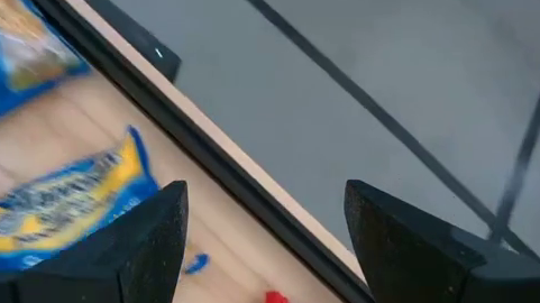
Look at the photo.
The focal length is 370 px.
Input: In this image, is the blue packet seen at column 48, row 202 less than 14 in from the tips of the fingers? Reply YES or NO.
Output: YES
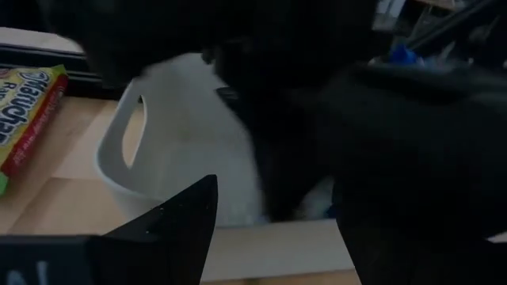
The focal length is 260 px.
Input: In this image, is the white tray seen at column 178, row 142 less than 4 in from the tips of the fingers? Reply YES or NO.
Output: NO
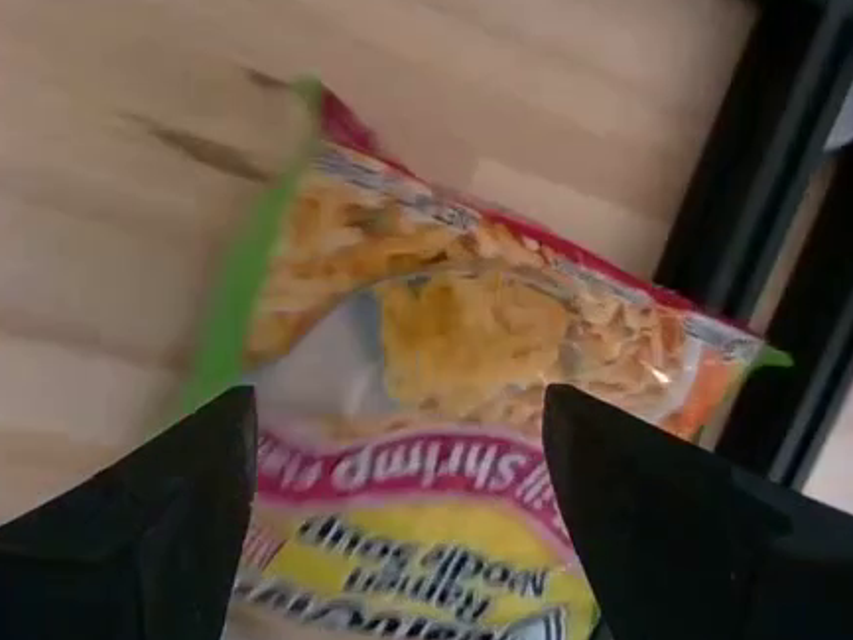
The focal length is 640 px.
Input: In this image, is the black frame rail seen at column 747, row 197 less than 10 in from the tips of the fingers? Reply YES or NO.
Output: YES
